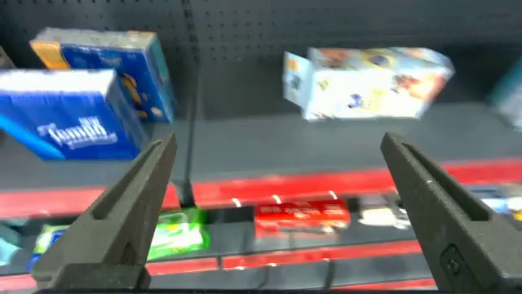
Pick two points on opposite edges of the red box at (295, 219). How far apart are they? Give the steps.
Actual size ~ 23.9 cm
Edges: (254, 222), (349, 216)
Apparent size = sqrt((349 - 254)**2 + (222 - 216)**2) = 95 px
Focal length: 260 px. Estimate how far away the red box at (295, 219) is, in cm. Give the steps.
Depth = focal length * actual size / apparent size = 260 * 23.9 / 95 = 65.4 cm
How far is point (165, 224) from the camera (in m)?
0.699
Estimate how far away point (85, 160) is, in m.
0.420
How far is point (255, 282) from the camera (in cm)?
100.6
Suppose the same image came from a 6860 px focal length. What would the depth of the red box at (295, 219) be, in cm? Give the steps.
Depth = focal length * actual size / apparent size = 6860 * 23.9 / 95 = 1725.8 cm
